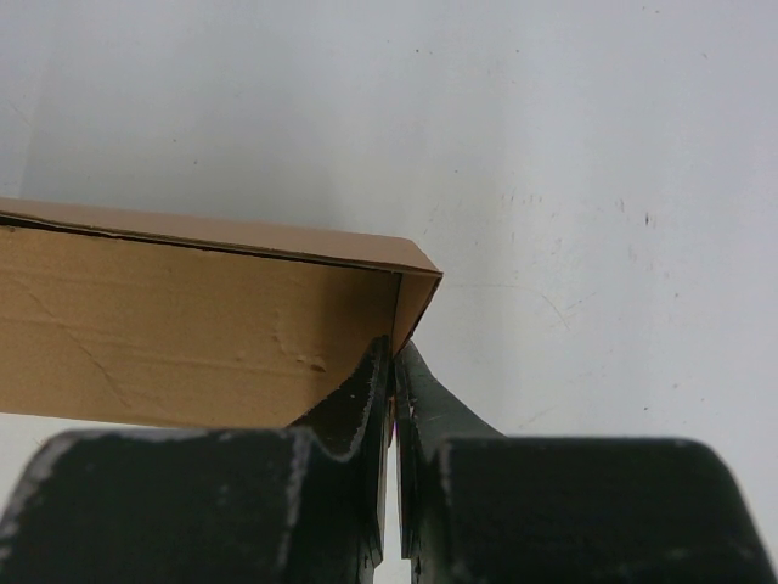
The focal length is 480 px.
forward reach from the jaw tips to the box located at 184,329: 1.3 cm
